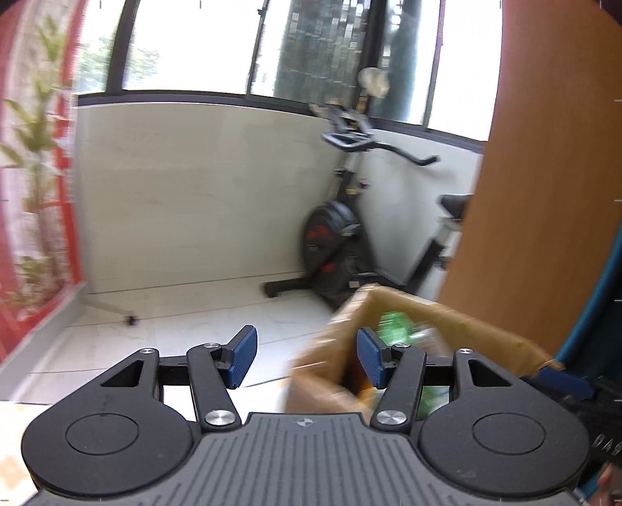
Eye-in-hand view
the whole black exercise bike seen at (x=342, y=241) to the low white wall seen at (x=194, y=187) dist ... 2.5 feet.
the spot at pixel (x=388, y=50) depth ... 4.6 feet.
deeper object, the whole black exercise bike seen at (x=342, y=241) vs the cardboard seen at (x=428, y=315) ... The whole black exercise bike.
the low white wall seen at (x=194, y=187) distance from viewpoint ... 4.4 feet.
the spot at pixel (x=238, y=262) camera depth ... 5.3 feet.
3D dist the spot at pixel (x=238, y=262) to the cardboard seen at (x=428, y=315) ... 4.6 feet.
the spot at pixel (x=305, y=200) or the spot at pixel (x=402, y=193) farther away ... The spot at pixel (x=305, y=200).
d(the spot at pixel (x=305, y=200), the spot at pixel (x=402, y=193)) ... 1.9 feet.
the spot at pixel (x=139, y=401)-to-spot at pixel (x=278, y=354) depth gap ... 3.7 feet.
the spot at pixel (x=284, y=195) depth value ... 5.2 feet.
